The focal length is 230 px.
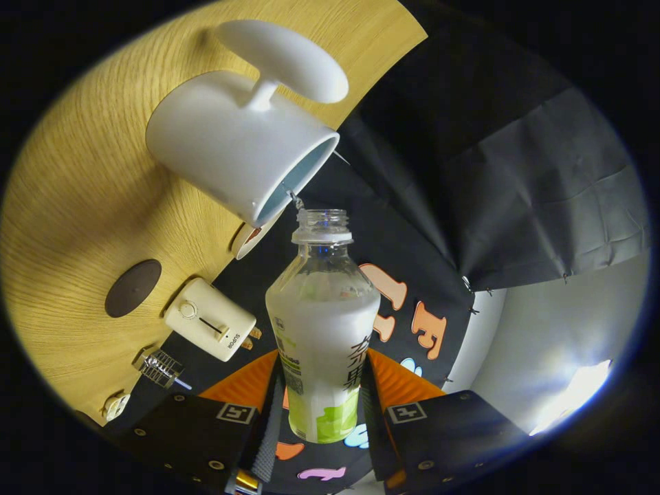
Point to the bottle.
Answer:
(322, 323)

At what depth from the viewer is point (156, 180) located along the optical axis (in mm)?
105

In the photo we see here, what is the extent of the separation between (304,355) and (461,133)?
0.909 metres

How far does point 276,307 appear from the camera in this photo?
9.2cm

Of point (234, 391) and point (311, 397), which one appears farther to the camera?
point (311, 397)

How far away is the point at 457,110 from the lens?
1.809 ft

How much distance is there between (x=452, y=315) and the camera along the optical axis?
1.105 metres

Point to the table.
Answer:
[84, 227]

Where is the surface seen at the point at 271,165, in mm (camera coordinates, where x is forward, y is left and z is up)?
(74, 21, 34)

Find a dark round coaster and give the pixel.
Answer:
[133,287]

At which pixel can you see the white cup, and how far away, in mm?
[239, 155], 72 mm

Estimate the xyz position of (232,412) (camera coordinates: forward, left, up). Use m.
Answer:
(0.057, 0.037, -0.071)

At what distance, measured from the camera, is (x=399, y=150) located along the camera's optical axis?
82.1 cm

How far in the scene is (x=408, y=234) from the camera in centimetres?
104.5

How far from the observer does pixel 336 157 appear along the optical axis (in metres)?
0.952

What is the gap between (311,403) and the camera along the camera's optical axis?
0.100 m

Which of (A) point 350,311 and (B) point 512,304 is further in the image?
(B) point 512,304

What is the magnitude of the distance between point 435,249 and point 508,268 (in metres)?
0.501

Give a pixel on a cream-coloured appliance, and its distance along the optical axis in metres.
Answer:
(210, 320), 0.320 metres

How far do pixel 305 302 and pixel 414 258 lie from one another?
1.013 metres

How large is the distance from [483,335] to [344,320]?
269.3 cm

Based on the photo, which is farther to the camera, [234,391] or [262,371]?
[262,371]
